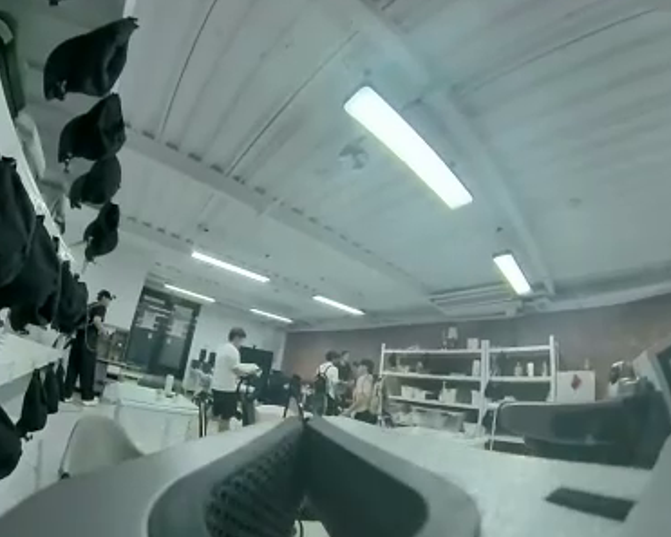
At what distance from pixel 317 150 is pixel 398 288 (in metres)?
2.93

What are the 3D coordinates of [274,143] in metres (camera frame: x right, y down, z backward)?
(-0.477, -1.021, -2.079)

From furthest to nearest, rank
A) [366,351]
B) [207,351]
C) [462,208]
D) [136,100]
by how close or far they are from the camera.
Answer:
[366,351], [207,351], [462,208], [136,100]

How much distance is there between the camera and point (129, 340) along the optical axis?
3560mm

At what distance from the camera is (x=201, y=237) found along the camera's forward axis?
3681 mm

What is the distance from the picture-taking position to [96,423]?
837 mm

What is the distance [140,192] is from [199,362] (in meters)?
3.00

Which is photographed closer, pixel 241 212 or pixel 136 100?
pixel 136 100

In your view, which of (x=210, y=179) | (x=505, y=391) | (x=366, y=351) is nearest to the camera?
(x=210, y=179)

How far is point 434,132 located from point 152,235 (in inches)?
148.64

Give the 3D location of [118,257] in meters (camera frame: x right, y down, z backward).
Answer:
(-3.458, -0.225, -3.568)

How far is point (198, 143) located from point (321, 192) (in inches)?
47.79

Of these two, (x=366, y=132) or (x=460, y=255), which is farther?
(x=460, y=255)

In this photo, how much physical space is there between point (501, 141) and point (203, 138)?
2314 millimetres

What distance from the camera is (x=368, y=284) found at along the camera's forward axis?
4.67 m

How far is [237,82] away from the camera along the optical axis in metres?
1.56

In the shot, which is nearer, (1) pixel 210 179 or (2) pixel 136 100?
(2) pixel 136 100

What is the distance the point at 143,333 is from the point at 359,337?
391.7 centimetres

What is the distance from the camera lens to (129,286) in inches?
144.23

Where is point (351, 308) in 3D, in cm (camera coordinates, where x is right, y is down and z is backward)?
(31.2, 74.1, -507.5)

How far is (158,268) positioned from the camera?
3.99m

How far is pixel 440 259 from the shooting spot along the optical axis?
11.817 ft

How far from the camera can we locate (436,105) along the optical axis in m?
1.43
